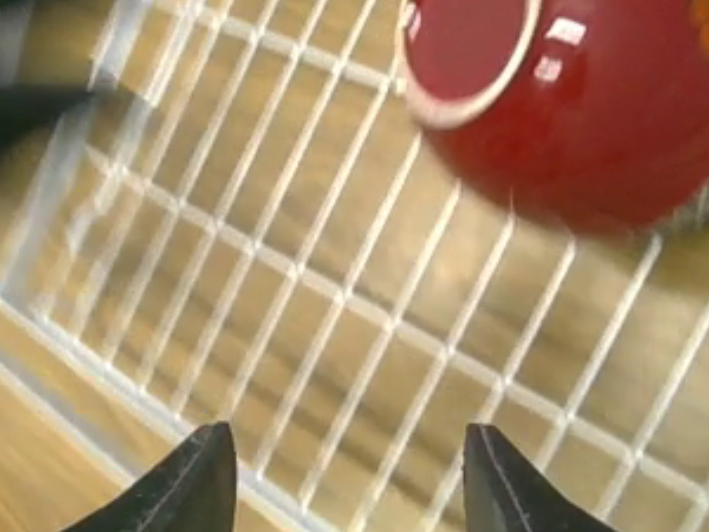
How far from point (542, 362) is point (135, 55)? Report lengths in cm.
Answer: 31.0 cm
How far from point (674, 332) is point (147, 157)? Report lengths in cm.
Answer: 30.6 cm
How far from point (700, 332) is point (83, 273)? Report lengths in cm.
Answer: 34.2 cm
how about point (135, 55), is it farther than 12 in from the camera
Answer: yes
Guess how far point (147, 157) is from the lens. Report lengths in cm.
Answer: 52.0 cm
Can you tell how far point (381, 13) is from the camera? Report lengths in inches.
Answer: 17.7 in
